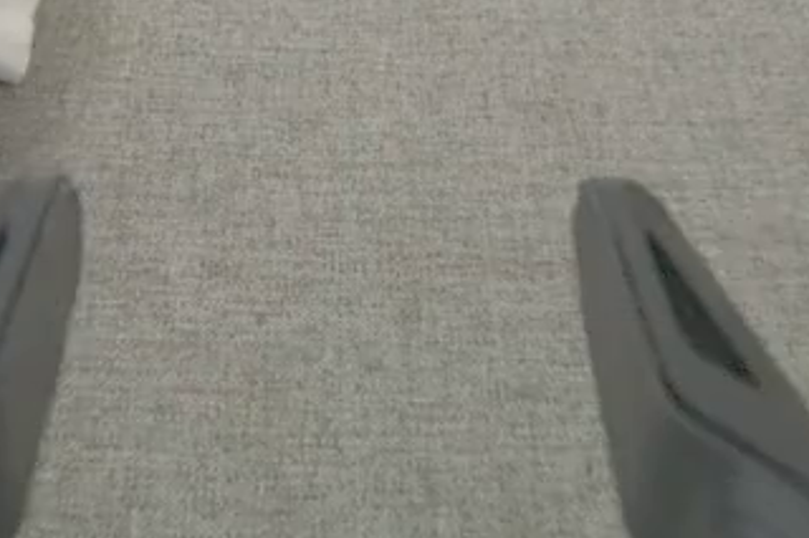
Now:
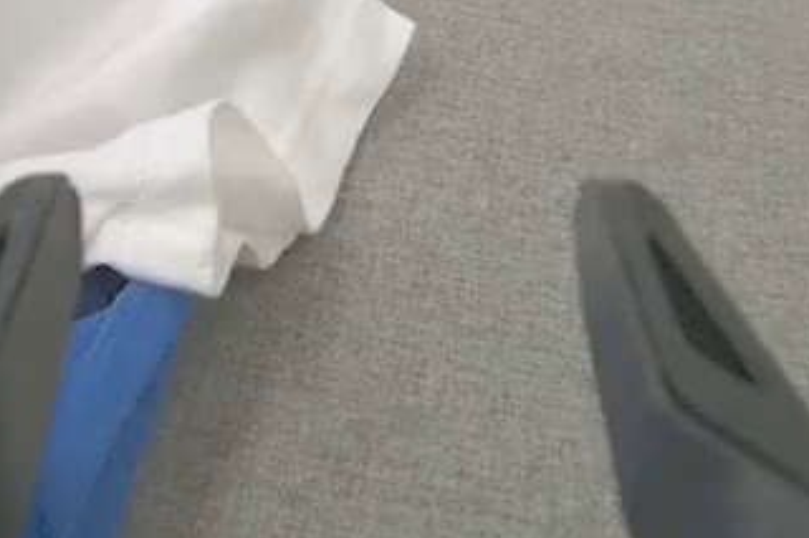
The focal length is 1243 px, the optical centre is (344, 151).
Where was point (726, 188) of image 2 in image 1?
out of view
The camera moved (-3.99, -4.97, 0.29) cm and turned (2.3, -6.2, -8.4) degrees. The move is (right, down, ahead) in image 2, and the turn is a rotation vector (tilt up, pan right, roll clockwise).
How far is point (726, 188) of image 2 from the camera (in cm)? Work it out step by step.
In image 1: out of view, so can't triangulate
Depth by eye ≈ 28.3 cm
